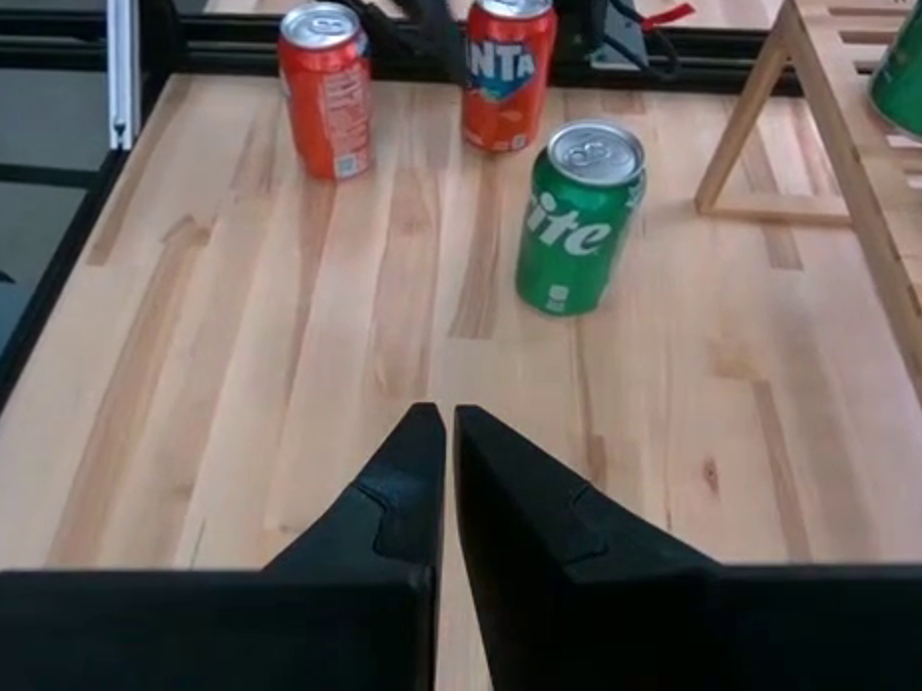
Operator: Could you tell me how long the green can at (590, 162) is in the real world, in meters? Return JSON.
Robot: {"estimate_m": 0.12}
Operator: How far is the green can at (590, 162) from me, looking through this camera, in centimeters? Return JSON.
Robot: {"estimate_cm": 36}
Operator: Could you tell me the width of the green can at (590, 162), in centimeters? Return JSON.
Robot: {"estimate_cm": 6}
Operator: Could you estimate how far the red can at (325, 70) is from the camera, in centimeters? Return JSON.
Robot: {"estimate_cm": 44}
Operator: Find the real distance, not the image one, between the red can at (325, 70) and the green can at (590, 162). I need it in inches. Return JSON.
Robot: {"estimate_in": 8}
